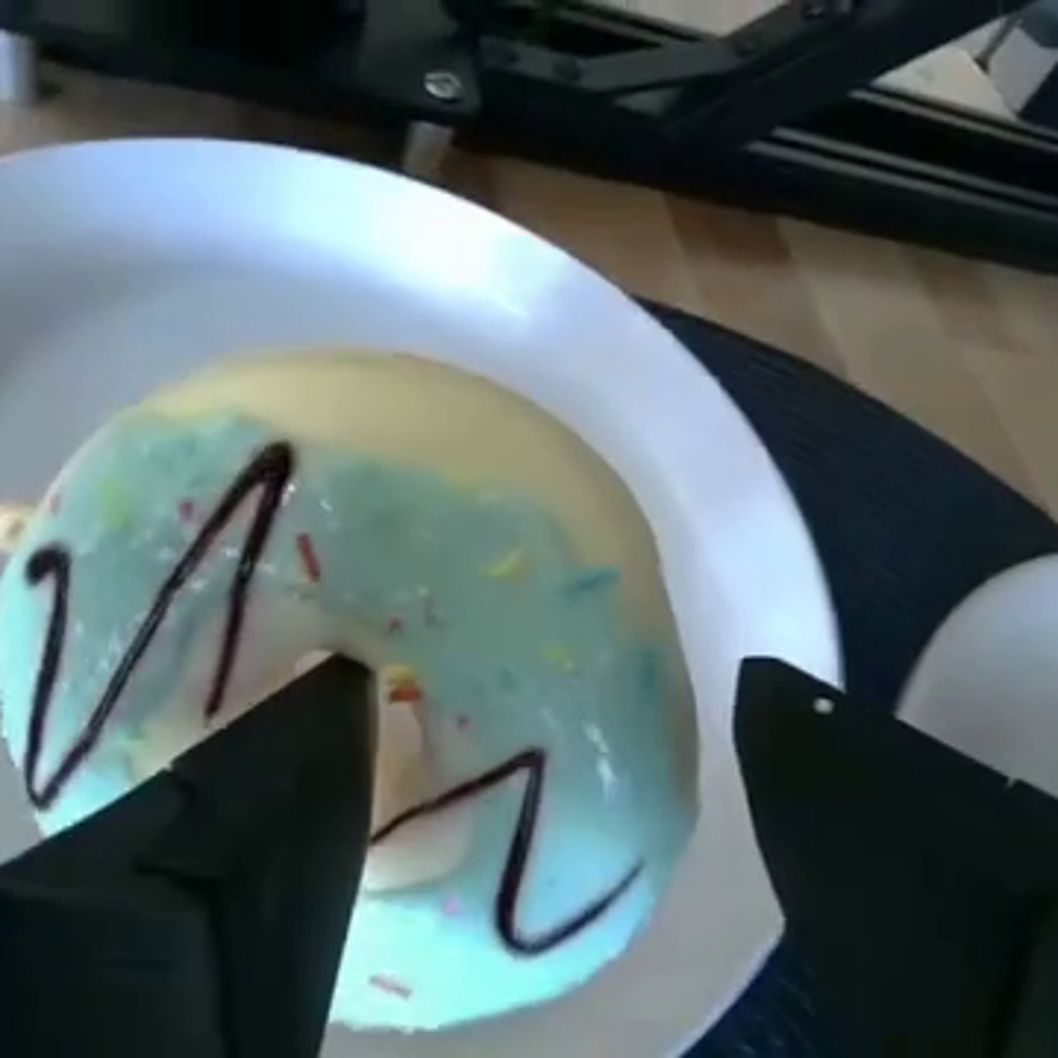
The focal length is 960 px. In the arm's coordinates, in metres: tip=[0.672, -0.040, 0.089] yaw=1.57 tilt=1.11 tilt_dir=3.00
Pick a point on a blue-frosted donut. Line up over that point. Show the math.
Blue-frosted donut: at (327, 636)
Going straight down, the gripper lands at: (579, 704)
Offset right in the image ≈ -0.030 m
Offset up in the image ≈ 0.002 m
Image right, in the arm's axes = (cos(yaw), sin(yaw)) = (cos(1.57), sin(1.57)) = (0.001, 1.000)
Image up, in the arm's axes = (-sin(yaw), cos(yaw)) = (-1.000, 0.001)
Move = offset right × image right + offset up × image up = -0.030 × (0.001, 1.000) + 0.002 × (-1.000, 0.001) = (-0.002, -0.030) m
Target = tip + move = (0.672, -0.040) + (-0.002, -0.030) = (0.670, -0.070) m
Length of the move = √((-0.002)² + (-0.030)²) = 0.030 m
Lined up to begin with (within 0.02 m)? 0.030 ≥ 0.02, so no
